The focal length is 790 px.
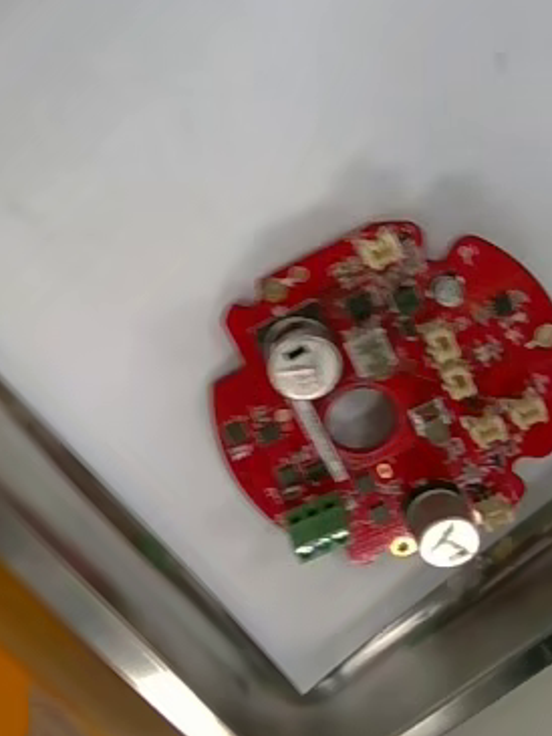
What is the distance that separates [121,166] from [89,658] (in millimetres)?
136

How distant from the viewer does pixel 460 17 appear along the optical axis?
18.9 centimetres

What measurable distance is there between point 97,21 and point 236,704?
0.574 ft

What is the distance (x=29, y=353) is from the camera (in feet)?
0.620

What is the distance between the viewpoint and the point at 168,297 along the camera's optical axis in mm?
193

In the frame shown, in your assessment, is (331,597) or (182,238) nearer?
(182,238)

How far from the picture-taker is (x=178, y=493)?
0.210m

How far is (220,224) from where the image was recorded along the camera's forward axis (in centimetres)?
19.1

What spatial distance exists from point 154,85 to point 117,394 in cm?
7.3

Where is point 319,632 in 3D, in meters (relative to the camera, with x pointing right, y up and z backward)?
(0.013, -0.078, -0.233)

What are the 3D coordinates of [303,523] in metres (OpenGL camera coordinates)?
(0.007, -0.041, -0.210)

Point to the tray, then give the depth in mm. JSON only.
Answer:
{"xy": [41, 501], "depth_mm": 184}

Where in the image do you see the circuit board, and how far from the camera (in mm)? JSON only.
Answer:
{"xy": [387, 392], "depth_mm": 205}

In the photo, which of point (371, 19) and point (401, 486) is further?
point (401, 486)

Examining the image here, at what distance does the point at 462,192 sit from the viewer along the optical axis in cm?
20.2

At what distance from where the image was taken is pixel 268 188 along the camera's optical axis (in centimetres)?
19.1

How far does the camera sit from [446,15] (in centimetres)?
18.8

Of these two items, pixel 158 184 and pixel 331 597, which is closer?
pixel 158 184

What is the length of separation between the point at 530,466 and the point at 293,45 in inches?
5.17
